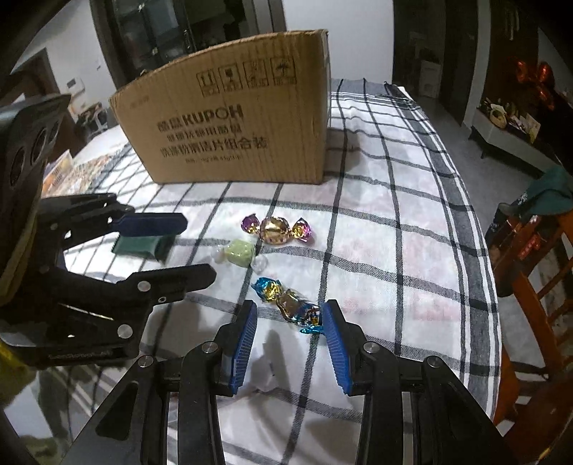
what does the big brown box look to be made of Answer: cardboard
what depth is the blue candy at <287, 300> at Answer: The blue candy at <287, 300> sits about 143 mm away.
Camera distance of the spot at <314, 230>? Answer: Looks like 190 mm.
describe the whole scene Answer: A black gripper reaches in from the left over a table covered with a white cloth with dark grid lines, with its finger tips around a blue and amber wrapped candy. Other wrapped candies and small items are scattered nearby, and a brown cardboard box sits at the back of the table. Behind it are a wooden chair on the right and a doorway.
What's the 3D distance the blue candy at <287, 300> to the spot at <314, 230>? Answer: Just about 72 mm.
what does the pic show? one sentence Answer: A black gripper with blue finger tips is positioned over a wrapped candy on a checked tablecloth, with a cardboard box behind.
